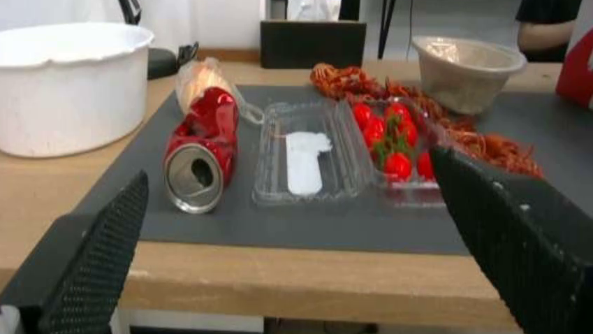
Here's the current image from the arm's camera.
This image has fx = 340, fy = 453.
Input: So which is further, the bowl near (59, 89) or the crushed red can?
Output: The bowl.
Input: How much distance lies between the crushed red can near (201, 151) and the bowl near (59, 89), point to point?
Output: About 195 mm.
Input: how wide the crushed red can is?
Output: About 65 mm.
Input: What size is the crushed red can along its longest edge?
Output: About 133 mm.
